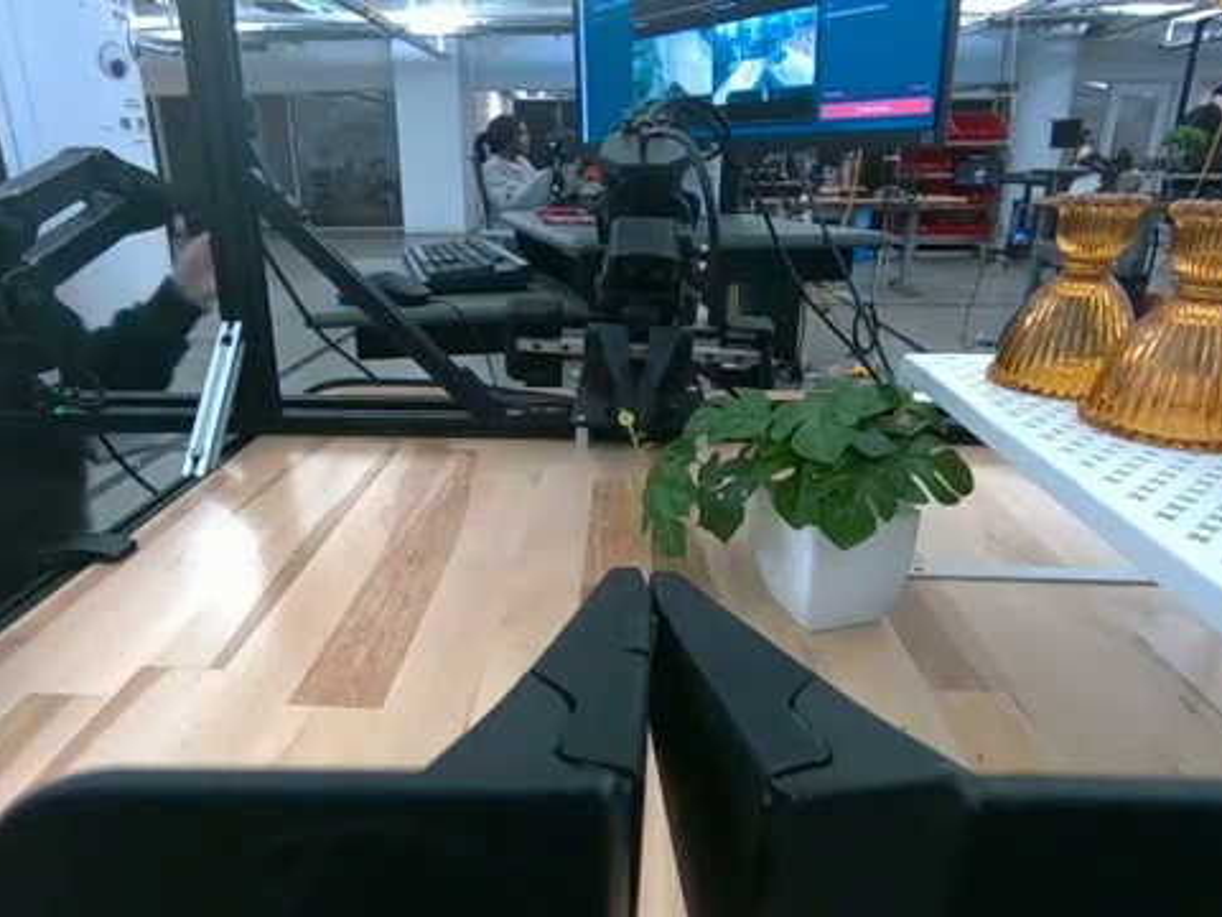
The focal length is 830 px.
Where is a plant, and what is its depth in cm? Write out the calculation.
Pixel: (849, 454)
Endpoints: (650, 473), (960, 459)
Apparent span = sqrt((960 - 650)^2 + (473 - 459)^2) = 310 px
Actual span: about 15.7 cm
Distance from the camera = focal length * actual span / apparent span = 830 * 15.7 / 310 = 42.0 cm
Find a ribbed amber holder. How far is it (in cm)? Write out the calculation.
Pixel: (1182, 385)
Endpoints: (1175, 445), (1192, 201)
Apparent span = sqrt((1192 - 1175)^2 + (445 - 201)^2) = 245 px
Actual span: about 9.6 cm
Distance from the camera = focal length * actual span / apparent span = 830 * 9.6 / 245 = 32.5 cm
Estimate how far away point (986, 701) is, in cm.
39.4
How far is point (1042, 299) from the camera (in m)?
0.410
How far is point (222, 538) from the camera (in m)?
0.571
